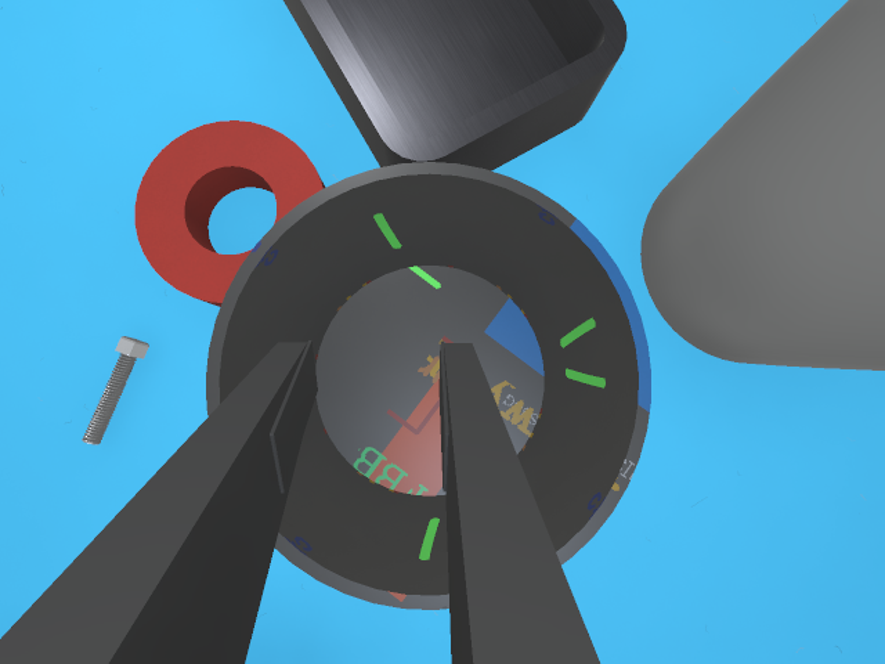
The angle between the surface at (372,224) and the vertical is 9 deg.
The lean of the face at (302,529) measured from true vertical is 4 deg.
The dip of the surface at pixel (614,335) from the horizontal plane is 86 deg.
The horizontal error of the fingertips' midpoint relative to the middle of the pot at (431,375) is 1.2 cm.
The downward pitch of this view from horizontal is 84 deg.
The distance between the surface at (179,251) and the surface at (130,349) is 4.0 cm.
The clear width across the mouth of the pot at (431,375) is 10.7 cm.
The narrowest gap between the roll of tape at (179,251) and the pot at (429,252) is 0.7 cm.
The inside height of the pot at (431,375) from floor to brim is 5.8 cm.
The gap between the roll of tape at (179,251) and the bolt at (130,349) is 2.4 cm.
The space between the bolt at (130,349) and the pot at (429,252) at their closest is 5.5 cm.
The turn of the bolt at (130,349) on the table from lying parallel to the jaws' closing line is 70 deg.
